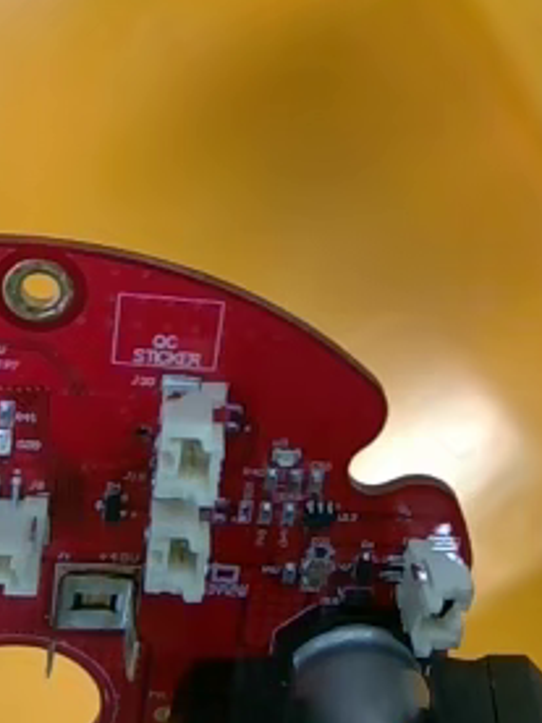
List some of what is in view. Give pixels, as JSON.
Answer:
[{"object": "round red circuit board", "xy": [56, 543]}]

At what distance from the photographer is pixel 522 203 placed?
232 millimetres

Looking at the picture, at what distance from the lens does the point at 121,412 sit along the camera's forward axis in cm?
10.3

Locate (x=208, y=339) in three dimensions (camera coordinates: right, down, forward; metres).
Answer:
(-0.006, -0.002, 0.100)

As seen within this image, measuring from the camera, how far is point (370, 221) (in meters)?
0.23

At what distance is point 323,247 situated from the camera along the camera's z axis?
0.23 meters

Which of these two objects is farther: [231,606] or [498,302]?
[498,302]

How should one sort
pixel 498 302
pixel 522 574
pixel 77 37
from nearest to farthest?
1. pixel 77 37
2. pixel 498 302
3. pixel 522 574

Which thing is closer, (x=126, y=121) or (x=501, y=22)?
(x=501, y=22)

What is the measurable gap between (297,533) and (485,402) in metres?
0.16

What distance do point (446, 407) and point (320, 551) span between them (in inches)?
6.00

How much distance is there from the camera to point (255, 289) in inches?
9.42

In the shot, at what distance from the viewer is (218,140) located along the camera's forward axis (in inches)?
8.71

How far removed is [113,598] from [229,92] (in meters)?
0.13

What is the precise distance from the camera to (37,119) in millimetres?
217

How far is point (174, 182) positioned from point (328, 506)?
131 mm

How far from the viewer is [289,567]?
0.11m

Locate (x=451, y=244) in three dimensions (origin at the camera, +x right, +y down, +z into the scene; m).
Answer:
(0.042, -0.027, 0.237)
